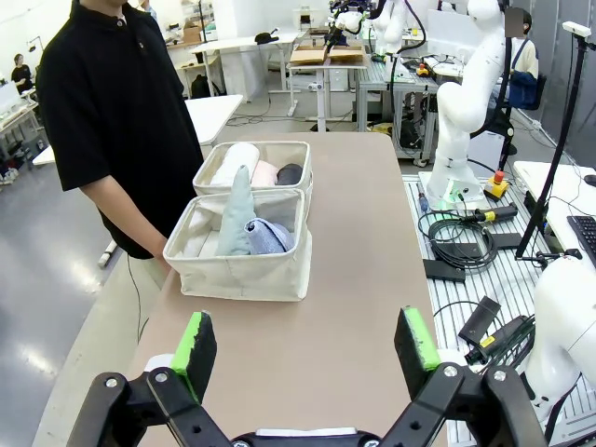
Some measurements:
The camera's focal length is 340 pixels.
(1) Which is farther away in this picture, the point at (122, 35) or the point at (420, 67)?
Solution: the point at (420, 67)
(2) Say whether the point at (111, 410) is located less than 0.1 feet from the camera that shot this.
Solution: no
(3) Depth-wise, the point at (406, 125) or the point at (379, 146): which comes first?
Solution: the point at (379, 146)
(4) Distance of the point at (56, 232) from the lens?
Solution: 8 feet
